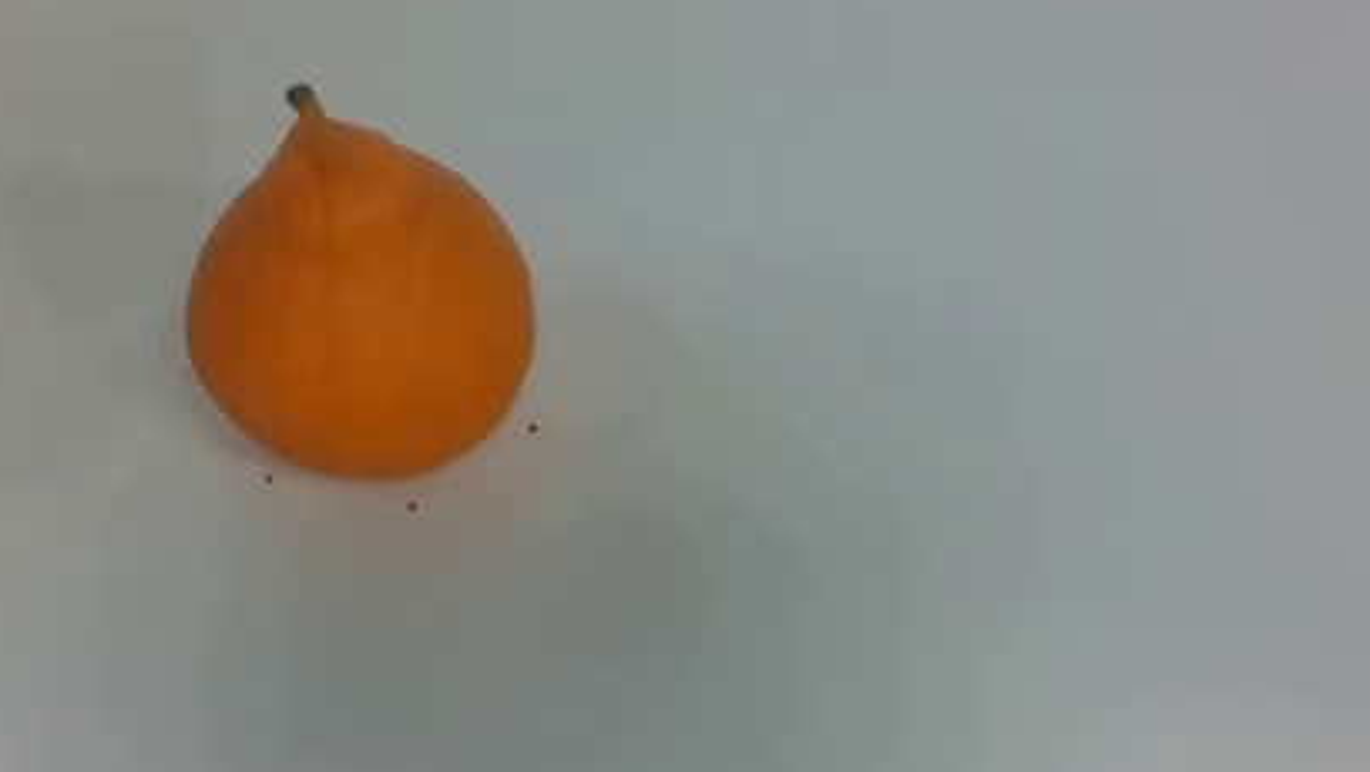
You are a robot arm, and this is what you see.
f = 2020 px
need width of the orange
Answer in cm. No need to be exact. Use a full sentence.
A grasp on the orange requires a jaw opening of about 8 centimetres.
Can you tell how far the orange is from the camera in cm? No need to be exact. Use a full sentence.
Measured from the camera, the orange is 45 centimetres away.
